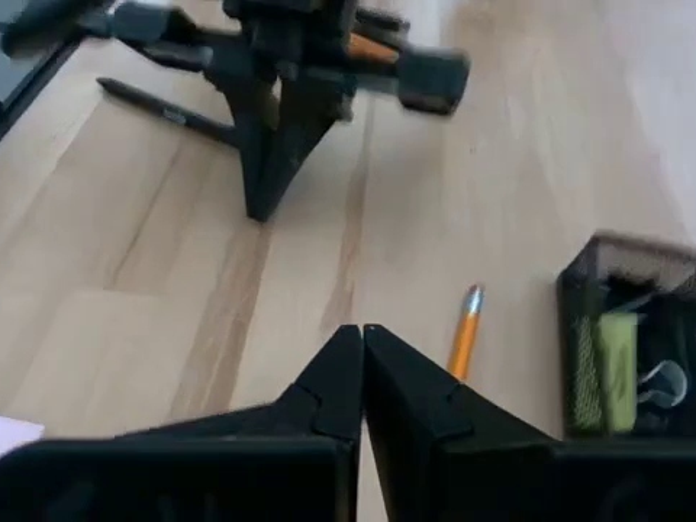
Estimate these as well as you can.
depth of the surface at (x=564, y=325) = 237 millimeters
the surface at (x=432, y=203) or the surface at (x=173, y=331) in front = the surface at (x=173, y=331)
the surface at (x=406, y=232) z distance from camera = 264 millimeters
